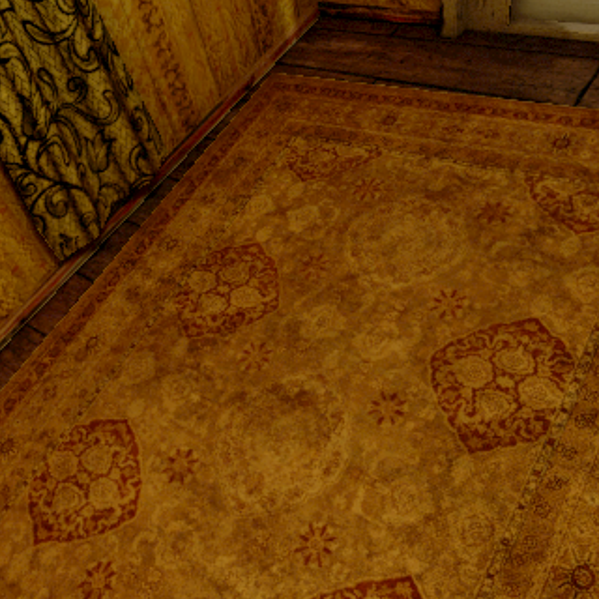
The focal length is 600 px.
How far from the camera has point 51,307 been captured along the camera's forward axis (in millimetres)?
1852

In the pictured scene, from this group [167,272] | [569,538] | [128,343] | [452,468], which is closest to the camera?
[569,538]

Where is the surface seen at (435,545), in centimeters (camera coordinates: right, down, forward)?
(27, 50, 120)

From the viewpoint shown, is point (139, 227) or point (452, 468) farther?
point (139, 227)

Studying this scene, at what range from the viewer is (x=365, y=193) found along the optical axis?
1886 millimetres

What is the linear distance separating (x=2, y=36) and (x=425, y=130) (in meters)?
1.26

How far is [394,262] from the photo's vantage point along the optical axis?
1692mm

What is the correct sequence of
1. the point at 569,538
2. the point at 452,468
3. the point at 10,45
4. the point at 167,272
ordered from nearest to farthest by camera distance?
the point at 569,538
the point at 452,468
the point at 10,45
the point at 167,272

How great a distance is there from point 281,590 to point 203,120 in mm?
1660

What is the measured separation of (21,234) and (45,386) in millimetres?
462

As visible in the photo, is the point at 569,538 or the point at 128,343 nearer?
the point at 569,538

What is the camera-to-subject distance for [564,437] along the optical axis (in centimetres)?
131

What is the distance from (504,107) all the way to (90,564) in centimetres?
178

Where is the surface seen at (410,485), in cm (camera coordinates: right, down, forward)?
(23, 40, 129)

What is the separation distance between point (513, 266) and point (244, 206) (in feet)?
2.71

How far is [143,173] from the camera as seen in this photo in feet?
6.20

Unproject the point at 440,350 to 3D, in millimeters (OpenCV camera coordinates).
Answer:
(332, 131, 1488)

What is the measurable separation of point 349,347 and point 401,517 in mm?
452

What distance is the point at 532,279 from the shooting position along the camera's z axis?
1.58m

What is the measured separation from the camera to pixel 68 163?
5.39 ft

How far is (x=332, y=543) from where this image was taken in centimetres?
123

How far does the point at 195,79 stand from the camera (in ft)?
7.01

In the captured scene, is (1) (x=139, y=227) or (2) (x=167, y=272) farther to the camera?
(1) (x=139, y=227)
